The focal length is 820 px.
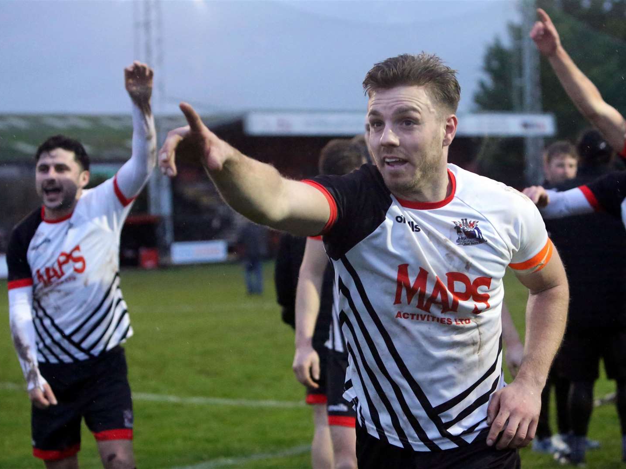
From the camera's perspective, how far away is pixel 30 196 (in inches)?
935

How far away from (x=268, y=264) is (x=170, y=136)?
27.1 m

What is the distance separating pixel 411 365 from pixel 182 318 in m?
12.9

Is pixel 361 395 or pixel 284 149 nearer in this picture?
pixel 361 395

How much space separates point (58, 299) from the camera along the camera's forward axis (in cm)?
473

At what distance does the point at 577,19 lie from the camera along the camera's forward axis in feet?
124

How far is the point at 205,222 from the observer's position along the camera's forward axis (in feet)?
91.8

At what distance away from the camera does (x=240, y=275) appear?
25061 millimetres

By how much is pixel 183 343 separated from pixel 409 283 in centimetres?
1038

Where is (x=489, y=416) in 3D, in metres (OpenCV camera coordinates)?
(0.62, 0.64, 2.88)

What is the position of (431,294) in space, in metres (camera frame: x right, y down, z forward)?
(0.40, 0.20, 2.77)

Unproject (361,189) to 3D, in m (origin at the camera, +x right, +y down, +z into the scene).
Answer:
(0.16, -0.15, 2.69)

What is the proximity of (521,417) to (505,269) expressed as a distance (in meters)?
0.53

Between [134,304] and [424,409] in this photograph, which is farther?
[134,304]

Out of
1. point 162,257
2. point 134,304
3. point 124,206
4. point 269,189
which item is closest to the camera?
point 269,189

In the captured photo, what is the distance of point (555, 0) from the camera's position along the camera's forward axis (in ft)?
129

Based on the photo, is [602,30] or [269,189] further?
[602,30]

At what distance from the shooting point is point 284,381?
31.9 feet

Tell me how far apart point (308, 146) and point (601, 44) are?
39.7 feet

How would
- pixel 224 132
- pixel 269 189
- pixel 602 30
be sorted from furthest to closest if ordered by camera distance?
pixel 602 30 > pixel 224 132 > pixel 269 189

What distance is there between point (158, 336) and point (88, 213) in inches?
359

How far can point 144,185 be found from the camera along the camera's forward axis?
4933mm

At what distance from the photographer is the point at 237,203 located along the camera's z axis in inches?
86.0
